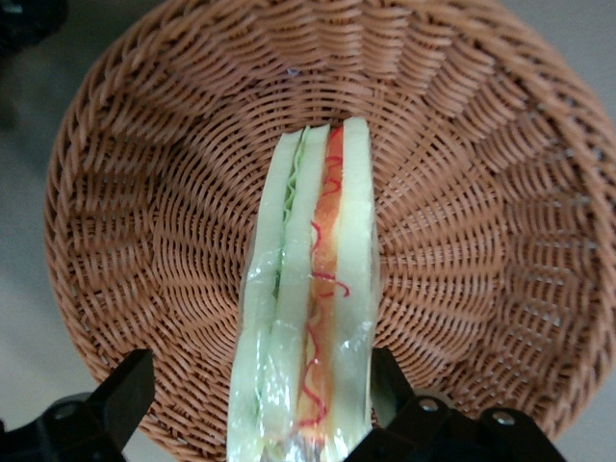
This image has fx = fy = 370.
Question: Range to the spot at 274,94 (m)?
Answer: About 0.201 meters.

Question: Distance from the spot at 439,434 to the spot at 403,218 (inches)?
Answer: It's about 5.0 inches.

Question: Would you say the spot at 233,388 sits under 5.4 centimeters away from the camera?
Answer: No

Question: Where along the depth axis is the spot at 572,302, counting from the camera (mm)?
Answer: 176 millimeters, roughly.

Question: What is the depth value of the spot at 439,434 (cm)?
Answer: Roughly 9.5 centimeters from the viewpoint.

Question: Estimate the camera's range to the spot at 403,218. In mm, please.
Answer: The depth is 205 millimeters.

